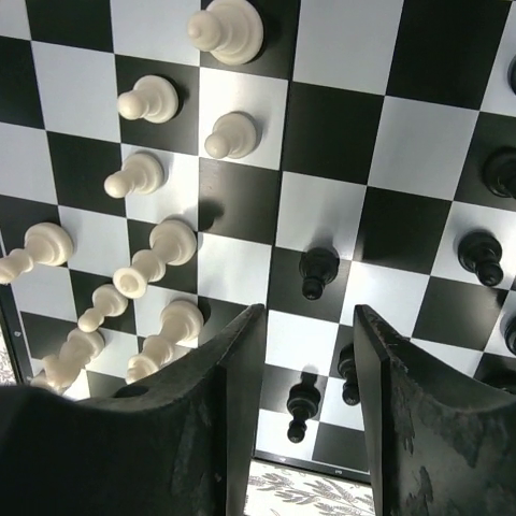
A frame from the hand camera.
Does the gripper undershoot the chessboard at pixel <380, 102> with its fingertips when it advances 20 mm in its pointing direction?
(a) Yes (b) No
a
Alignment check: must the chessboard at pixel <380, 102> move left or right in the picture to be in line with the fixed gripper?
(a) right (b) left
b
